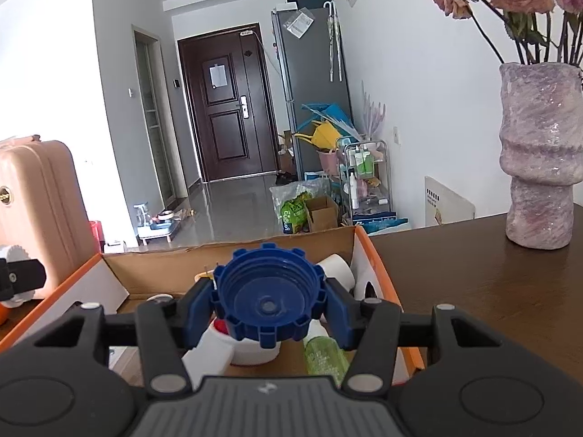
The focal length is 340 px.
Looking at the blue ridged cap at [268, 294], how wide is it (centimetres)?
4.6
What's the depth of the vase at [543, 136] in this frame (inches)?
11.6
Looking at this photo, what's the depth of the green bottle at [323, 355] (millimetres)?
239
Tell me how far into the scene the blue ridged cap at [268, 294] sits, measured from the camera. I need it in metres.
0.144
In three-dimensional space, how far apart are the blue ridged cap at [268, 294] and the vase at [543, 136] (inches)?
15.1
